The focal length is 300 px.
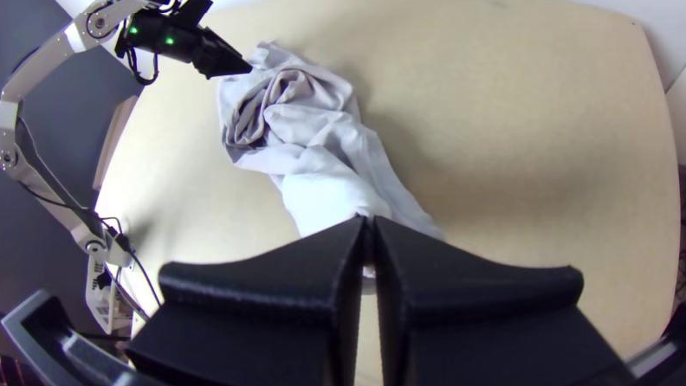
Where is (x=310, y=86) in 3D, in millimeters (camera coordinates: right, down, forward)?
(-47, -145, 392)

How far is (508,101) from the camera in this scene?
342 millimetres

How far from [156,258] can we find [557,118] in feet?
2.316

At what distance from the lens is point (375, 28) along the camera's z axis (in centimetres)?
45.5

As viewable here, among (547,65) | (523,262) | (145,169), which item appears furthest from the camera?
(145,169)

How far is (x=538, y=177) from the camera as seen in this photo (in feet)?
1.000

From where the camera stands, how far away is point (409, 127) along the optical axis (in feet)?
1.256

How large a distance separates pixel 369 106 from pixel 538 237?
289 millimetres

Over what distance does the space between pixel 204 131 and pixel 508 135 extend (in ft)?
1.708

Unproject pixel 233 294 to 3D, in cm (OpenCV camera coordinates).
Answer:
(-1.7, 1.6, 4.2)

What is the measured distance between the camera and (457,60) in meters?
0.385

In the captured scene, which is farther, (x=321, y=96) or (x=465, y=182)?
(x=321, y=96)

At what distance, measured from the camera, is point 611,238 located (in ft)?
0.814

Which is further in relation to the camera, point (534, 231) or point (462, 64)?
point (462, 64)

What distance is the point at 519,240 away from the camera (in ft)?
0.976

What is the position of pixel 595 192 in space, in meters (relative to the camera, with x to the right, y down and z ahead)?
(0.307, 0.014, 0.270)

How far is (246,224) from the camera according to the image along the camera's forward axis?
16.98 inches

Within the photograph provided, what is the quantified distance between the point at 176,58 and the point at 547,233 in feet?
1.746

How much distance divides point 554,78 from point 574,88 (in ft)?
0.113

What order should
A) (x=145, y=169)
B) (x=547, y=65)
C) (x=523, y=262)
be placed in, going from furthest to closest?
(x=145, y=169)
(x=547, y=65)
(x=523, y=262)

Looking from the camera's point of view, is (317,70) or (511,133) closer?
(511,133)

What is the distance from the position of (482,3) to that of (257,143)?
44.7 centimetres

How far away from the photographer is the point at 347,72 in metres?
0.445
